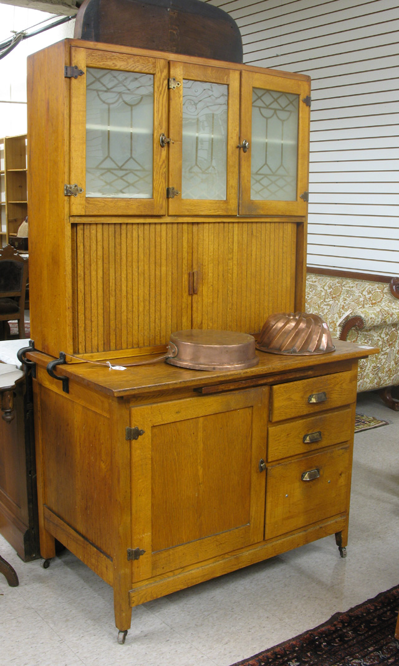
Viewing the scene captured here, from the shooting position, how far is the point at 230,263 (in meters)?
2.91

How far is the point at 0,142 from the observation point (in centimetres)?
1164

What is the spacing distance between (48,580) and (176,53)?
2.23 metres

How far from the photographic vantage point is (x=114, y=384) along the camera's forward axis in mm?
2217

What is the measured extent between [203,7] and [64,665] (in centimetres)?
260

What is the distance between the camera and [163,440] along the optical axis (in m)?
2.35

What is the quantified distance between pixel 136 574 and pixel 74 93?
1.75 m

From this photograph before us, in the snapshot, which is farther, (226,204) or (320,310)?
(320,310)

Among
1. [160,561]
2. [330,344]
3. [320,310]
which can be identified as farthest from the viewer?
[320,310]

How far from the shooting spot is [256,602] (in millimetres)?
2617

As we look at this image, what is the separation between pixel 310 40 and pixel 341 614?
5.28 m

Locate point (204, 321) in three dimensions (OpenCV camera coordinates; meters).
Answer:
(0.02, -0.05, 2.87)

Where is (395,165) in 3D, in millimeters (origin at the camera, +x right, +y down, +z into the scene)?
(1645, -1407, 5434)

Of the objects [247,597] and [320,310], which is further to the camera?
[320,310]

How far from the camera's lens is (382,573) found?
112 inches

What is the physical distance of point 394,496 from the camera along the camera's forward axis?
145 inches

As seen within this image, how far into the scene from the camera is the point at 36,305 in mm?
2725

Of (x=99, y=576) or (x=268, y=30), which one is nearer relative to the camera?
(x=99, y=576)

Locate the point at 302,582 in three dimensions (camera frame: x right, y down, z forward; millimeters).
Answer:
(443, 1072, 2777)

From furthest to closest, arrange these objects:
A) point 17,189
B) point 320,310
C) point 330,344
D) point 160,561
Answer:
1. point 17,189
2. point 320,310
3. point 330,344
4. point 160,561

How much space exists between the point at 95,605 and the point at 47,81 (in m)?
2.04

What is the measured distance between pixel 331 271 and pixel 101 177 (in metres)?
3.86

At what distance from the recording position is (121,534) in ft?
7.45
